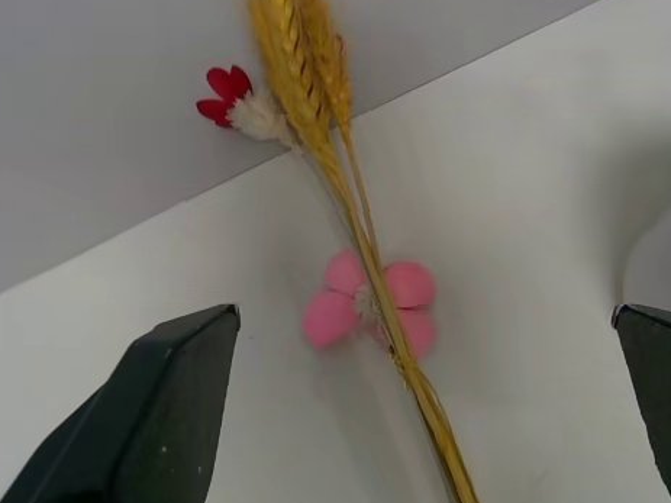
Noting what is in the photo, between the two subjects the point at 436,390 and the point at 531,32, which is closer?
the point at 436,390

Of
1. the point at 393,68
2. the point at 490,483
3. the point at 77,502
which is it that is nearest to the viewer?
the point at 77,502

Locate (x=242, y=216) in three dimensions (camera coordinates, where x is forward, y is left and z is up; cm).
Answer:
(23.0, 3.6, 1.3)

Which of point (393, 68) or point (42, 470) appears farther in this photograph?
point (393, 68)

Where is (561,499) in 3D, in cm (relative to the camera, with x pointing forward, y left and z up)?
(18.2, -7.5, -8.3)

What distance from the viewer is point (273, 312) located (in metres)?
0.214

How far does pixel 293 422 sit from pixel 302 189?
92 mm

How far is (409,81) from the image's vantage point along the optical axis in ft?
0.818

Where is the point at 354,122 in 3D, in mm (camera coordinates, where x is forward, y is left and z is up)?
(243, -8, 54)

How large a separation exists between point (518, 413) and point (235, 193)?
13.7cm

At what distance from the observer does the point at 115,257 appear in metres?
0.228

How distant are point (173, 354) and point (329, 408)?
0.132 m

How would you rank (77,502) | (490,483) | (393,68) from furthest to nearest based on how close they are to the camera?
(393,68) → (490,483) → (77,502)

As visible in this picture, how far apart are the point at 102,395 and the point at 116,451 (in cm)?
1.0

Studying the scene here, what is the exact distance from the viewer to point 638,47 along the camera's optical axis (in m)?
0.251

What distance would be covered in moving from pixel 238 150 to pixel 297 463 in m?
0.126

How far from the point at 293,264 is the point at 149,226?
0.195ft

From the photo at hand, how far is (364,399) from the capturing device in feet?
0.655

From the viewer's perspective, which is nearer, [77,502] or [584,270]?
[77,502]

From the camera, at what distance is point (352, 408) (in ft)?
0.652

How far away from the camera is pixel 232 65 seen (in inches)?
9.74

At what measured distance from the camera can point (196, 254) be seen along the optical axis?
226 millimetres

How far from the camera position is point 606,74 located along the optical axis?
0.809ft
